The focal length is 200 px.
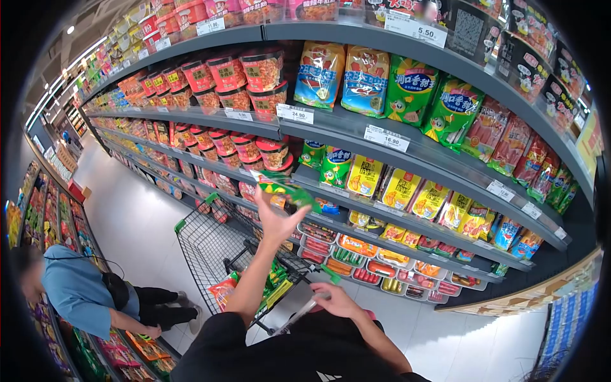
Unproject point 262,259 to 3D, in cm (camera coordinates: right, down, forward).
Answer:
(-10.9, 14.2, 44.7)

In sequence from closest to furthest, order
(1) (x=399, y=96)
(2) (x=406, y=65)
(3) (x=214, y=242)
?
1. (2) (x=406, y=65)
2. (1) (x=399, y=96)
3. (3) (x=214, y=242)

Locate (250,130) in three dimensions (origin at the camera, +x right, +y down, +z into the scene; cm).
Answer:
(-17.6, -21.2, 55.5)

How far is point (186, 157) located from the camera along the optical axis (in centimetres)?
91.9

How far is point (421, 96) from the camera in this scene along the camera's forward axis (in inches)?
14.68

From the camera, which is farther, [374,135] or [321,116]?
[321,116]

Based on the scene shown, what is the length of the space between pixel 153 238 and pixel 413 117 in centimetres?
253.5

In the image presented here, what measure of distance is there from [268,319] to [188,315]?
0.690 meters

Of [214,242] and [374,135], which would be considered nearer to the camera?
[374,135]

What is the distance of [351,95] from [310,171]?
30.9cm

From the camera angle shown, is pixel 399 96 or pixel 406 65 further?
pixel 399 96

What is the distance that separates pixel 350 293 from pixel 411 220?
1149mm

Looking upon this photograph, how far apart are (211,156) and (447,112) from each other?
89.4 centimetres

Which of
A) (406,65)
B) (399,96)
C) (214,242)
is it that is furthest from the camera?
(214,242)

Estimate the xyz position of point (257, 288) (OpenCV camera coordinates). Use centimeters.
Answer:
(-12.5, 21.8, 43.8)

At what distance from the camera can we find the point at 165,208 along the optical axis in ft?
5.739

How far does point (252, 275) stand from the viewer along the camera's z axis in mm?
430

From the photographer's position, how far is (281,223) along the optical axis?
43.6 centimetres

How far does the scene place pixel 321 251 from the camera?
3.987ft

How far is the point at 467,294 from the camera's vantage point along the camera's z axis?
0.877 m

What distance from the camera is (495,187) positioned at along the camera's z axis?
0.321 m

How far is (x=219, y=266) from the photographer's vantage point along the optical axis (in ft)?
3.658

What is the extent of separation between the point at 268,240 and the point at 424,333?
1.586 metres
